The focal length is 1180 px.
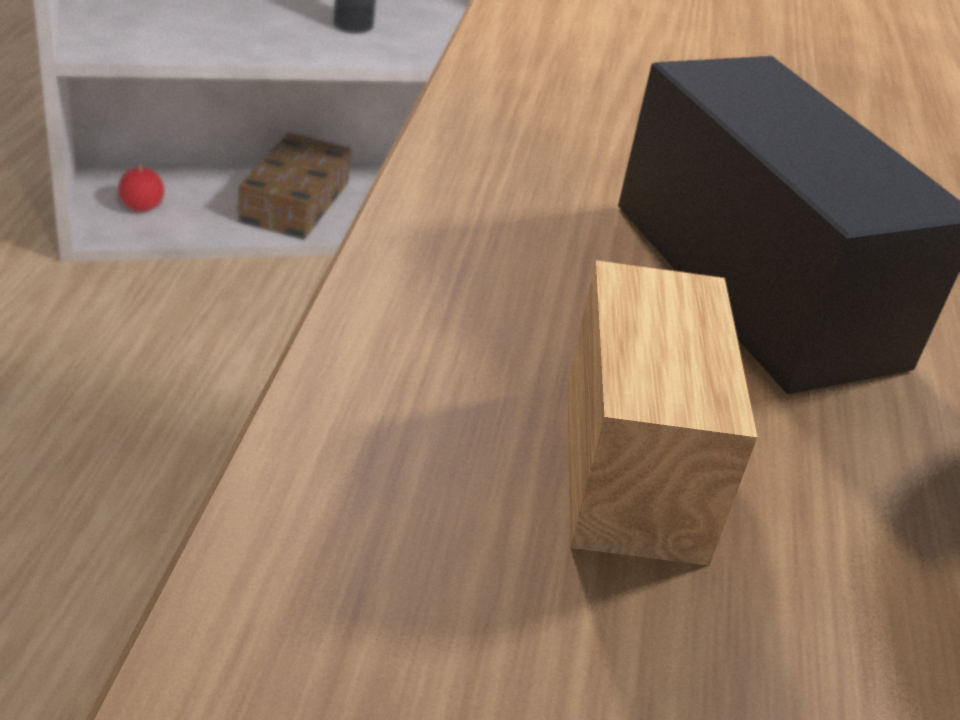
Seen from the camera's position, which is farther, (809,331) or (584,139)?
(584,139)

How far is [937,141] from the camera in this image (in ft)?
1.329

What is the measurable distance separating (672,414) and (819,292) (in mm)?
69

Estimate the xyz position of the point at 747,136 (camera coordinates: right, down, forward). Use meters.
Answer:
(0.064, -0.054, 0.283)

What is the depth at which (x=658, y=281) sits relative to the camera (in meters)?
0.248

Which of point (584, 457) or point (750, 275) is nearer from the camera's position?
point (584, 457)

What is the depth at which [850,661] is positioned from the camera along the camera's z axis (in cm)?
21.9

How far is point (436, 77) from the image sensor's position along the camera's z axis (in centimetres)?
39.2

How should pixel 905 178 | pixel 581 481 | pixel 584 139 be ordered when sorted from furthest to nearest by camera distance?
pixel 584 139
pixel 905 178
pixel 581 481

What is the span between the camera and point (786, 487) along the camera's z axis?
0.254m

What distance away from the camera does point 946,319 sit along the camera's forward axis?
31.6 cm

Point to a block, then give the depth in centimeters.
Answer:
(656, 415), 21.3 centimeters

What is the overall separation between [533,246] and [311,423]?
0.095 m

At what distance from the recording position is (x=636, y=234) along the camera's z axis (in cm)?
32.9

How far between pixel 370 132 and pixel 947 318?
150.2cm

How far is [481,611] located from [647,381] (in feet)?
0.172

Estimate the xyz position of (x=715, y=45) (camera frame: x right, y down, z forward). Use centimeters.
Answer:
(8.9, -11.9, 44.7)

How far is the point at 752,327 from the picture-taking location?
11.33 inches
